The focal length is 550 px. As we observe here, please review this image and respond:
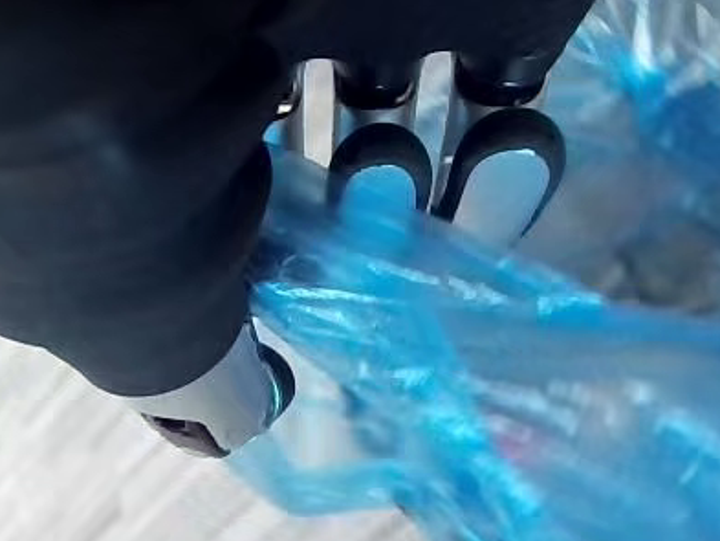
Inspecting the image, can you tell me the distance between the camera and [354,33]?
0.07 metres

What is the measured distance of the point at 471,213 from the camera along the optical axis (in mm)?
109

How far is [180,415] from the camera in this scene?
0.254 ft

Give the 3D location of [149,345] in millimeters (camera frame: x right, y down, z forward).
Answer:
(-27, 9, 67)

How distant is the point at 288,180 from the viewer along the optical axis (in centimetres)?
9.5

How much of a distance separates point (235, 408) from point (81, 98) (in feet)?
0.18

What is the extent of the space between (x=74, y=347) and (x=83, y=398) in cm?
106.1

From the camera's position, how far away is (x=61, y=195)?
4.7 cm

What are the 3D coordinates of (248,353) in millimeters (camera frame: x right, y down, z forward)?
(-18, 13, 86)

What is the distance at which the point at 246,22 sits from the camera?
5.0cm

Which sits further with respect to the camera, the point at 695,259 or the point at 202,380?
the point at 695,259

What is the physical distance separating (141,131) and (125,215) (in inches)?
0.41

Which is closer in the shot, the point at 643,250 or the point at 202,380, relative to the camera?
the point at 202,380

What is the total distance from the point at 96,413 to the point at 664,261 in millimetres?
975

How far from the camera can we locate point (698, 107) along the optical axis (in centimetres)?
20.7

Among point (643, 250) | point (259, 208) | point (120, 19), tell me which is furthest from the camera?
point (643, 250)

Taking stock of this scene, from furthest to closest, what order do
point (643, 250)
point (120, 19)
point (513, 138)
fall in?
point (643, 250), point (513, 138), point (120, 19)

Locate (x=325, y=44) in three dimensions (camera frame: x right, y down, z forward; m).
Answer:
(-0.004, -0.026, 0.069)

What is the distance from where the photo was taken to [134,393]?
0.07 m

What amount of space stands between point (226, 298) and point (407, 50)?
0.04m

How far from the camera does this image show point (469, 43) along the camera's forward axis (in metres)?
0.08

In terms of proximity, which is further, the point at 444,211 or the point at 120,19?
the point at 444,211

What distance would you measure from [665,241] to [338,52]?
158mm
